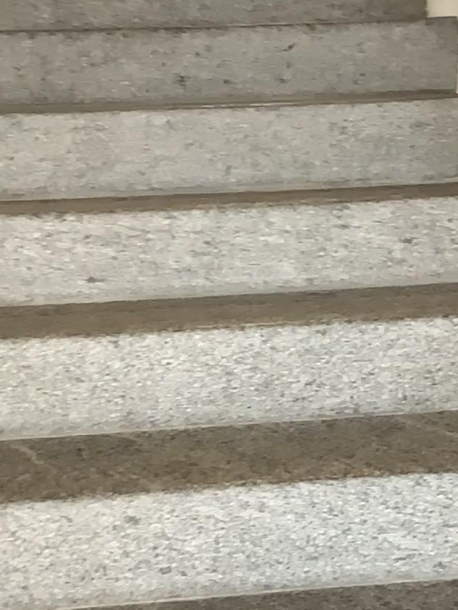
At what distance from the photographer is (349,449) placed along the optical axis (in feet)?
5.35

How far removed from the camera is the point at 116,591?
1.48 m

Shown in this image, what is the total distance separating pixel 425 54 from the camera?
2.66 meters

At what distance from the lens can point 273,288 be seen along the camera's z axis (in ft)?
6.54

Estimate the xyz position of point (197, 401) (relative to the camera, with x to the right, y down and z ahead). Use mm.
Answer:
(-48, 147, 1751)

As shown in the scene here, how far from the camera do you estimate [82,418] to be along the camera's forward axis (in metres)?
1.74

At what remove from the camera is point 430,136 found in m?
2.32

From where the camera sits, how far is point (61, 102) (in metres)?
2.46

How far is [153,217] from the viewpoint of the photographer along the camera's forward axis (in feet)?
7.06

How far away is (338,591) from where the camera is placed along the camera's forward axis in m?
1.51
